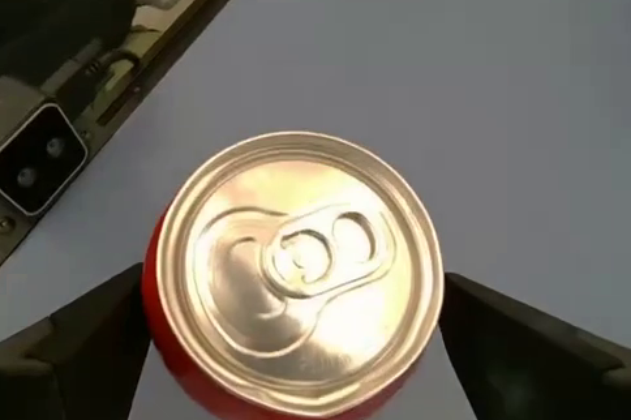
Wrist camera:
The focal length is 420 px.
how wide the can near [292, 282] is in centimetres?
5.5 cm
